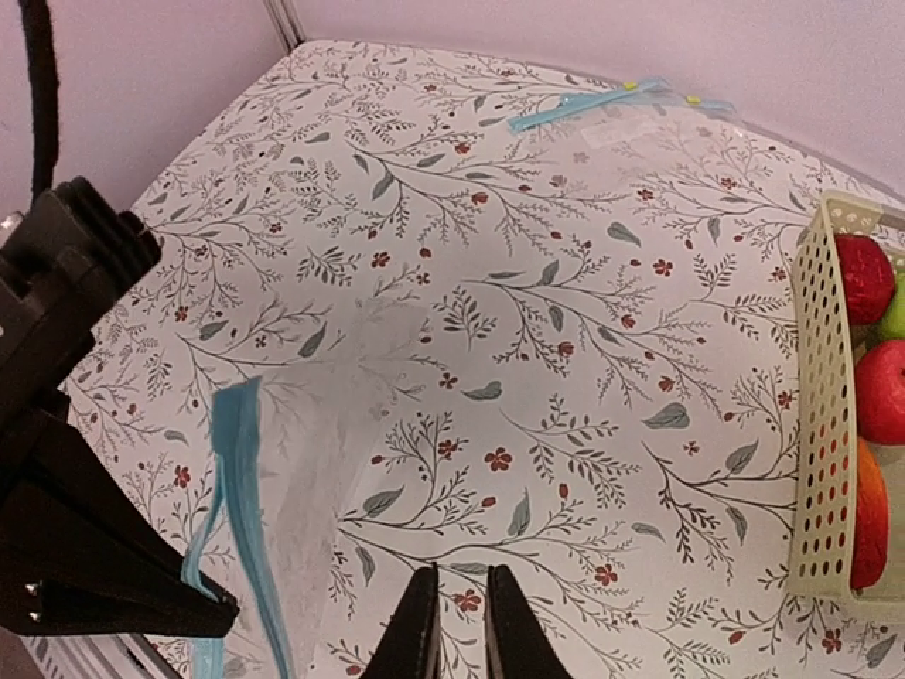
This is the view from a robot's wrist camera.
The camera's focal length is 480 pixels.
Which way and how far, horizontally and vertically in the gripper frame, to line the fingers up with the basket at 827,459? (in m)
0.228 to the right and 0.077 down

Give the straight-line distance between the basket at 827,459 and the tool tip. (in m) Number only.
0.265

